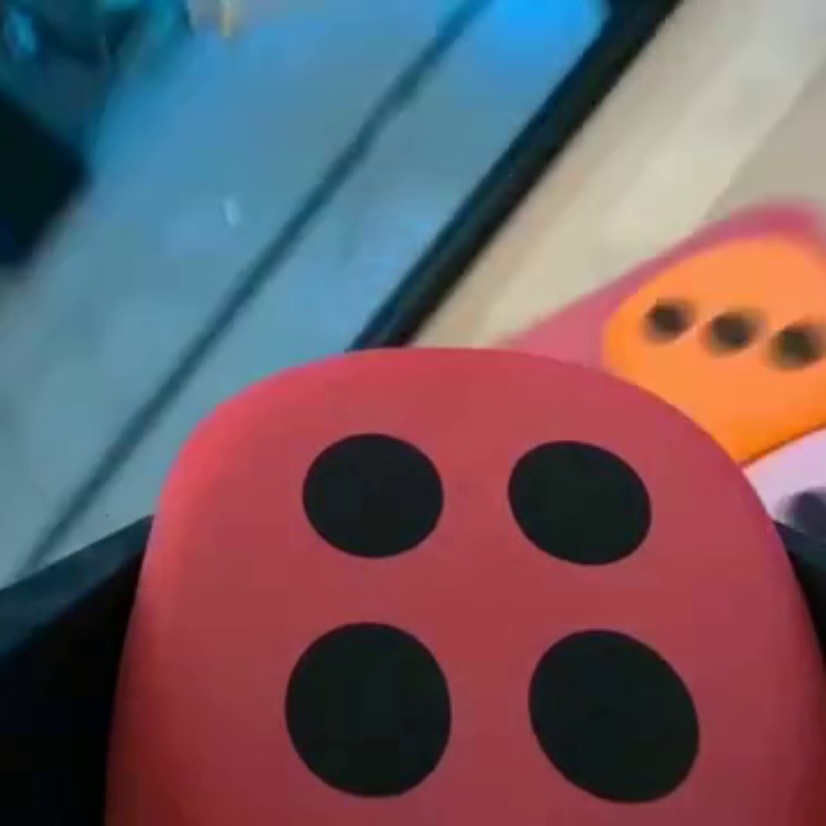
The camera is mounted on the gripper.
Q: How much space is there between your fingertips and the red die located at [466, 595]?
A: 26 millimeters
